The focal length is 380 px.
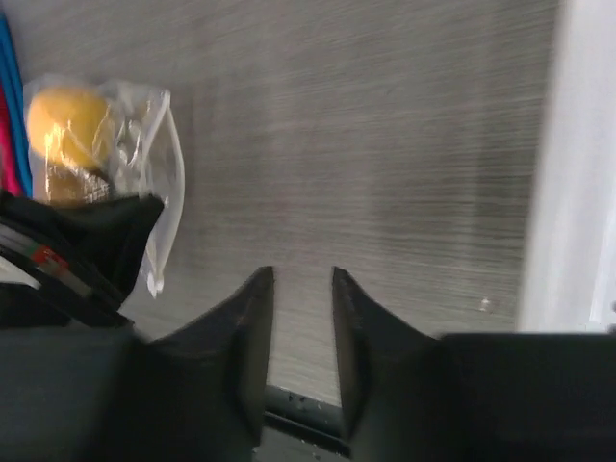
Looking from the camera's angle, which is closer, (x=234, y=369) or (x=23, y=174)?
(x=234, y=369)

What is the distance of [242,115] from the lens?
25.6 centimetres

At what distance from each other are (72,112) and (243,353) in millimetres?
279

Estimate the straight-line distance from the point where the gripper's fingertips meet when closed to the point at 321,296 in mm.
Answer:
111

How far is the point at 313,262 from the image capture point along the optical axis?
25.3cm

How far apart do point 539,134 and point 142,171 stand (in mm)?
261

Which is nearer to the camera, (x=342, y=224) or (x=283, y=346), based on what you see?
(x=342, y=224)

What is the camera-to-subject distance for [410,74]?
195 millimetres

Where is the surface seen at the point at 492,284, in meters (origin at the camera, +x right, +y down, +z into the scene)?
(0.097, 0.028, 0.198)

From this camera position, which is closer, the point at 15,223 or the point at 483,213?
the point at 15,223

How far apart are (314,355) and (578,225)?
182 millimetres

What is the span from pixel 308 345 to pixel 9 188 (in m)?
0.36

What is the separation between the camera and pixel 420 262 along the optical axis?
0.21 meters

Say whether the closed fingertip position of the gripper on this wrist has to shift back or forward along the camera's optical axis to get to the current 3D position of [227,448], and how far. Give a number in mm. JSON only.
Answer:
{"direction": "back", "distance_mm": 76}

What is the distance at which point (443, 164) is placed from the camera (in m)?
0.20

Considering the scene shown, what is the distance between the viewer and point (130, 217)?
0.24 meters

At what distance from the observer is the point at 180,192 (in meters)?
0.30

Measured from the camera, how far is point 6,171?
38.6 cm

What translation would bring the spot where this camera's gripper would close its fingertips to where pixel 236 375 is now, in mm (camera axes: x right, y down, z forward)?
(-10, 8, -82)

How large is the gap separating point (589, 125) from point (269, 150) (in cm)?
17.3

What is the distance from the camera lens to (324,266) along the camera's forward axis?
24.9 cm

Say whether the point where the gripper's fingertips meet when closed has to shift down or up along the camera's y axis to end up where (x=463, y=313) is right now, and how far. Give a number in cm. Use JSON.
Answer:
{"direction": "down", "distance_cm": 2.8}

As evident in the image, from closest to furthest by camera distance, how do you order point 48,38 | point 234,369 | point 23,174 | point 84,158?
1. point 234,369
2. point 84,158
3. point 48,38
4. point 23,174

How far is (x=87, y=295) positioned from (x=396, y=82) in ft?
0.65

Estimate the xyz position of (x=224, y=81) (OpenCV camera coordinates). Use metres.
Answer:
(-0.058, -0.102, 0.257)

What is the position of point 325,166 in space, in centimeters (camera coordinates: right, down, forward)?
(1.0, -3.9, 23.2)

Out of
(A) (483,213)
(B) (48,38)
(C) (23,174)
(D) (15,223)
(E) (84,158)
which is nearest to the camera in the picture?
(D) (15,223)
